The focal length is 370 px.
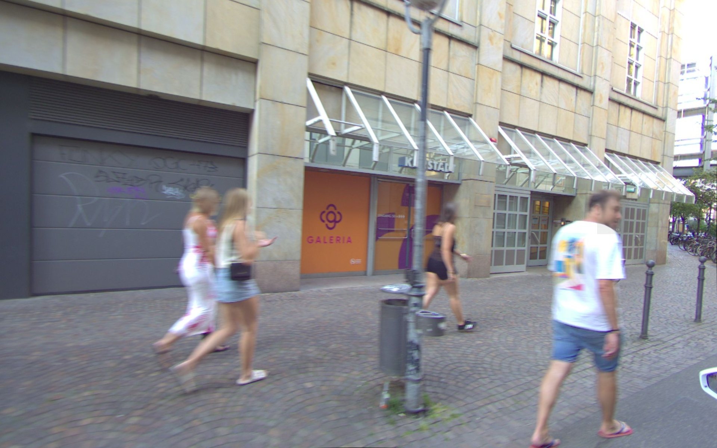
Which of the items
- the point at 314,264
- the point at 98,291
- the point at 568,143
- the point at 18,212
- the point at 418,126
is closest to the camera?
the point at 418,126

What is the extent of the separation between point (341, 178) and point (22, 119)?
5.35m

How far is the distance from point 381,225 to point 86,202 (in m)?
5.79

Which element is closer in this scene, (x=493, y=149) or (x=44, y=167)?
(x=44, y=167)

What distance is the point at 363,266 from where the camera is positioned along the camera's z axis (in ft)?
28.7

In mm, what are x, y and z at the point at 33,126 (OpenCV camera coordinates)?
(-4729, -1388, 5310)

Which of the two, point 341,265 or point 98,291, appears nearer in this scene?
point 98,291

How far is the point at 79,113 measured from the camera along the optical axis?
550 centimetres

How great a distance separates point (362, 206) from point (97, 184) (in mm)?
5078

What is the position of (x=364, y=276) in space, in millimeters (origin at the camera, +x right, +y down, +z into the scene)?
(79, 1134, 8713)

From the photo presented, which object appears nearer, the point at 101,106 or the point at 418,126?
the point at 418,126

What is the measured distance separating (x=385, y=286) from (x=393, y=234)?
1.96 metres

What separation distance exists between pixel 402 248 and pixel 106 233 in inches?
244

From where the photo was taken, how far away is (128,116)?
19.2ft

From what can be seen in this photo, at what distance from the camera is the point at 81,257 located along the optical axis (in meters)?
5.73

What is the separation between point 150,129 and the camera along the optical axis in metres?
6.02

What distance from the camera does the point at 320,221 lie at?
8137 millimetres

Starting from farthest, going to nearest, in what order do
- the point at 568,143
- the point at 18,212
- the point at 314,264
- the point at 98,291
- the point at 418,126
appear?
the point at 568,143
the point at 314,264
the point at 98,291
the point at 18,212
the point at 418,126

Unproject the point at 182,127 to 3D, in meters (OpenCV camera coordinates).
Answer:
(-3.04, -1.62, 6.27)

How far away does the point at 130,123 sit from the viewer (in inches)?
230

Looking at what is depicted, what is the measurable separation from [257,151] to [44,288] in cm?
377

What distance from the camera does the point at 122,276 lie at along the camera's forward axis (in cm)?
605

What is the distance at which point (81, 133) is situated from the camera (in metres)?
5.56
